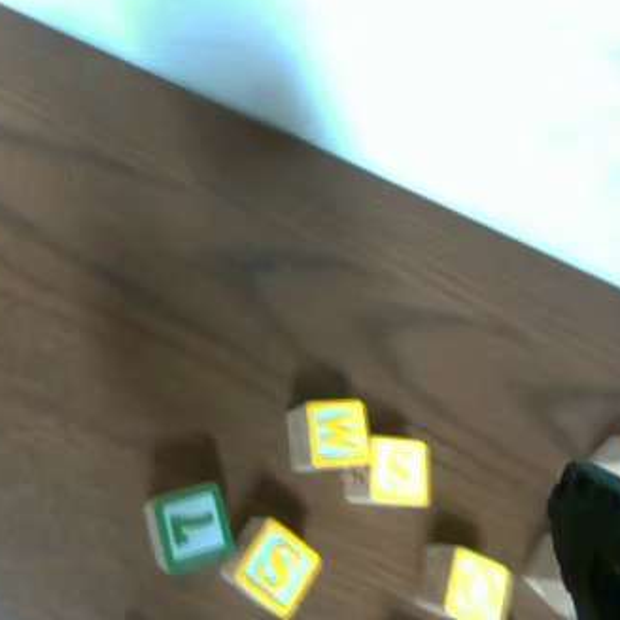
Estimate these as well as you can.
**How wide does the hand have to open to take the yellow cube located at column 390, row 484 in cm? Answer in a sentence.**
I'd estimate 3.8cm.

